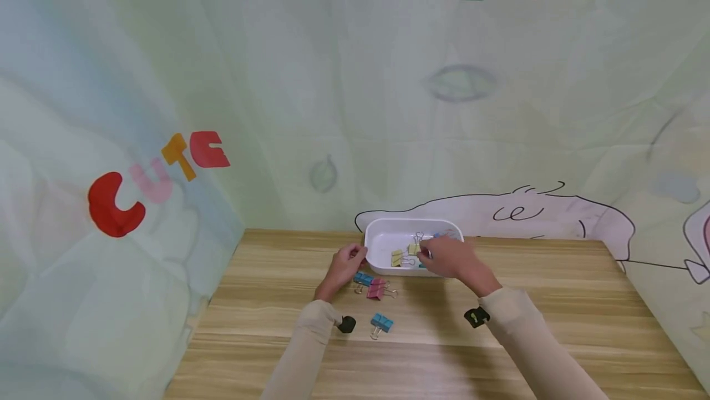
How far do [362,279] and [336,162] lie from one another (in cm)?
31.0

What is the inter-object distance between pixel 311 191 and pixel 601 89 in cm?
57.1

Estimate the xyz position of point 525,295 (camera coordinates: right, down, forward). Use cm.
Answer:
(24.8, 16.5, 42.2)

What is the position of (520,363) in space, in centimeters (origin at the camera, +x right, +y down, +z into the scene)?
(21.9, 25.8, 38.6)

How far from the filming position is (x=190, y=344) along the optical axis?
1.816 feet

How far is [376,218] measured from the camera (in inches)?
28.09

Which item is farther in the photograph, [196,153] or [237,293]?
[237,293]

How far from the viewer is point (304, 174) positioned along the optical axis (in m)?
0.60

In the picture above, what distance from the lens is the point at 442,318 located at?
1.942 ft

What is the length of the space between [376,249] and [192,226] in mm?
418

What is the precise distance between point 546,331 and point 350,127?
47.2 cm

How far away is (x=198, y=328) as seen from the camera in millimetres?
576

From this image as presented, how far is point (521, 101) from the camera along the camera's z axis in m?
0.47

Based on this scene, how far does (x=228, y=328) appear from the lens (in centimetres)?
57.9

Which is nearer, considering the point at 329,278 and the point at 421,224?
the point at 329,278

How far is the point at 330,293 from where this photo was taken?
0.54 metres

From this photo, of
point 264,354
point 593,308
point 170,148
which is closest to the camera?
point 170,148

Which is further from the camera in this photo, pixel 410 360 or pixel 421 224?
pixel 421 224

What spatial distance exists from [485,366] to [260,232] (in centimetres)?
63.2

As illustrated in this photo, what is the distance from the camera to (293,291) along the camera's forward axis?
2.090 feet

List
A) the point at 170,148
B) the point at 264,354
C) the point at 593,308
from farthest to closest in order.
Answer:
the point at 593,308 > the point at 264,354 > the point at 170,148

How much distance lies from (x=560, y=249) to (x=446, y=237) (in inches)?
16.00

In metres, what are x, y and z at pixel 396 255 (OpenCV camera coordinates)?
(0.079, 0.155, 0.689)
